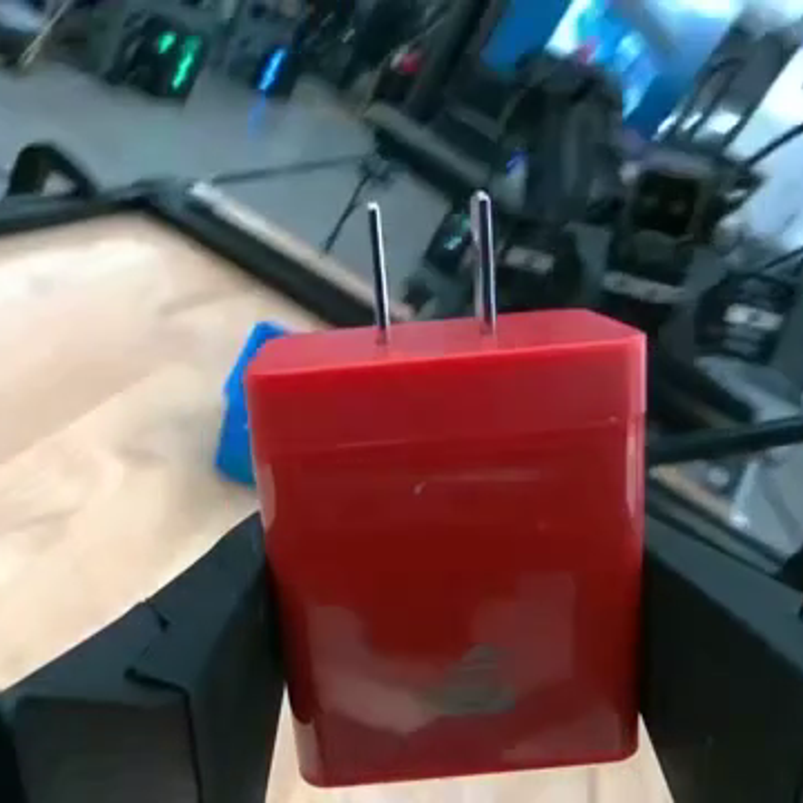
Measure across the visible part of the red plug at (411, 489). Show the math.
Real size: about 4.5 cm
Endpoints: (262, 502), (640, 470)
Size in the image = sqrt((640 - 262)^2 + (502 - 470)^2) = 379 px
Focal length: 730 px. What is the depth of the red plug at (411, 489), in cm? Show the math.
Distance from the camera = focal length * real size / size in the image = 730 * 4.5 / 379 = 8.7 cm
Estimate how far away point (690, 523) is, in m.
0.675
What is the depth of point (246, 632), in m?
0.078
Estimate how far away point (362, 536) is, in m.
0.085
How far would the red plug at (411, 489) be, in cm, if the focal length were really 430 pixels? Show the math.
Distance from the camera = focal length * real size / size in the image = 430 * 4.5 / 379 = 5.1 cm
